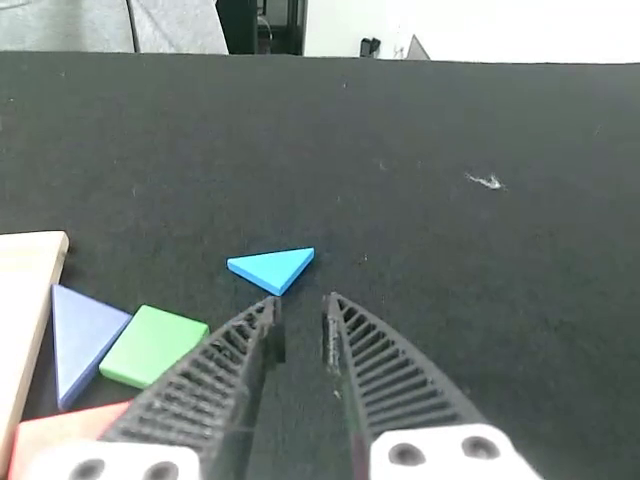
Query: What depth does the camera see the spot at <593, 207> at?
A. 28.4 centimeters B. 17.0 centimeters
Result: A
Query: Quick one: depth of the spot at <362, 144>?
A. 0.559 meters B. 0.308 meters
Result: B
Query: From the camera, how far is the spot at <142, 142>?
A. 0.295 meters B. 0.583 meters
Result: A
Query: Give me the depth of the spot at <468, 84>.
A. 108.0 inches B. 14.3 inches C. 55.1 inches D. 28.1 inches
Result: B
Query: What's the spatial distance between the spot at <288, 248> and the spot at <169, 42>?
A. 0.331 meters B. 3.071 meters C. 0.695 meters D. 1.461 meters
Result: A
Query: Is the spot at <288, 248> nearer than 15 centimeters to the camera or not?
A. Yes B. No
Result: B
